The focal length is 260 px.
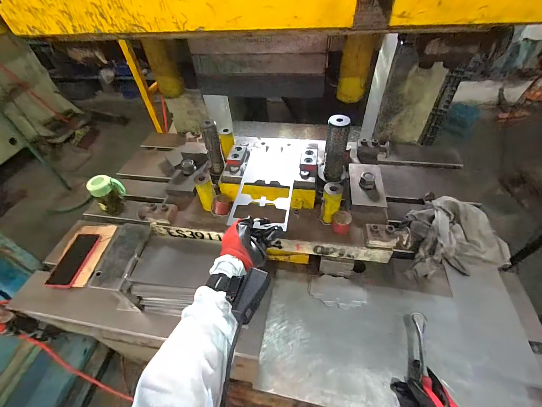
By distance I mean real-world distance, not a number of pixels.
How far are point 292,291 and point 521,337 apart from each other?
1.571 ft

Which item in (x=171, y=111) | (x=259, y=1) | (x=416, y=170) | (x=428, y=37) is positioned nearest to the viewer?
(x=259, y=1)

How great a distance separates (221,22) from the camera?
0.182 metres

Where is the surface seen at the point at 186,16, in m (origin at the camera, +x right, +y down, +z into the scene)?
(-0.061, -0.134, 0.183)

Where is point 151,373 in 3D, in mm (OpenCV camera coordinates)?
(-129, 183, 280)

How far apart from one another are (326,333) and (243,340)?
0.612 ft

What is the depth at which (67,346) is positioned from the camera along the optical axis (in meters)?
1.217

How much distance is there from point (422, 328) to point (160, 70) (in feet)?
2.278

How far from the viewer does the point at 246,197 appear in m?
0.564

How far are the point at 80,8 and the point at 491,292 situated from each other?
85.5 centimetres

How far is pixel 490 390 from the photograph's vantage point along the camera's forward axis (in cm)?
50.2

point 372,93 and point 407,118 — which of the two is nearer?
point 407,118

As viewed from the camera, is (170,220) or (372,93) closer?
(170,220)

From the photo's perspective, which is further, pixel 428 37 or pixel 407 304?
pixel 407 304

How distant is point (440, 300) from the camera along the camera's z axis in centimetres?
62.1

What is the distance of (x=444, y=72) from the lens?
82.8 centimetres

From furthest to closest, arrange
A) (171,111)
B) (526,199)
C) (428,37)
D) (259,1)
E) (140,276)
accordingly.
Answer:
(526,199) > (171,111) > (140,276) > (428,37) > (259,1)

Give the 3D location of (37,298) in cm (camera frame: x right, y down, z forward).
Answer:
(-61.8, 25.1, 67.8)

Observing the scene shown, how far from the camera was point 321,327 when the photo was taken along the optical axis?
0.583m

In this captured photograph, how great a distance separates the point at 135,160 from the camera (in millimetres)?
1060

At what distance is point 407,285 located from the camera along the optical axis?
645 mm

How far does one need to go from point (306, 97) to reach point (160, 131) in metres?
0.870

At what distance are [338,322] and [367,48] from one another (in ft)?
1.733
